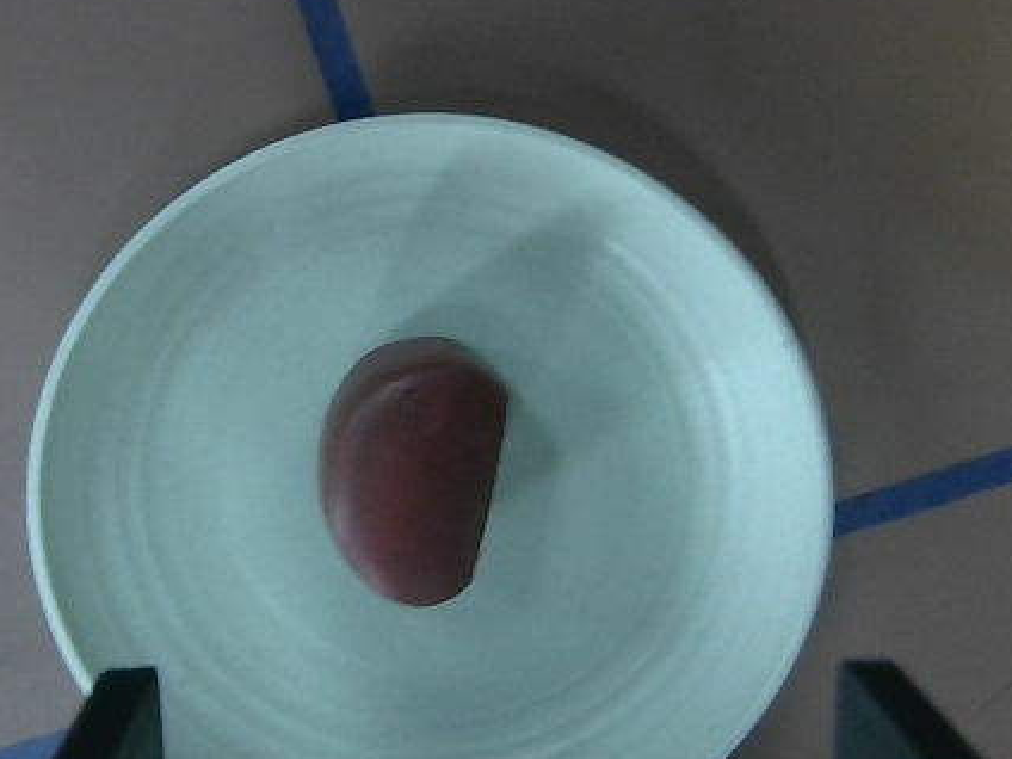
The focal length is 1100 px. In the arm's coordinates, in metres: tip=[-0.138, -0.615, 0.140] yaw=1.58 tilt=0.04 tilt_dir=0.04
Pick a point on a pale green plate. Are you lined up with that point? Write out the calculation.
Pale green plate: pixel (519, 719)
Where the gripper would land: (456, 471)
Gap right in the image ~ 0.019 m
Gap up in the image ~ -0.082 m
Image right, in the arm's axes = (cos(yaw), sin(yaw)) = (cos(1.58), sin(1.58)) = (-0.009, 1.000)
Image up, in the arm's axes = (-sin(yaw), cos(yaw)) = (-1.000, -0.009)
Move = gap right * image right + gap up * image up = 0.019 * (-0.009, 1.000) + (-0.082) * (-1.000, -0.009) = (0.082, 0.020) m
Goal = tip + move = (-0.138, -0.615) + (0.082, 0.020) = (-0.056, -0.595) m
Length of the move = sqrt(0.082**2 + 0.020**2) = 0.084 m
Lined up (within 0.02 m)? 0.084 >= 0.02, so no
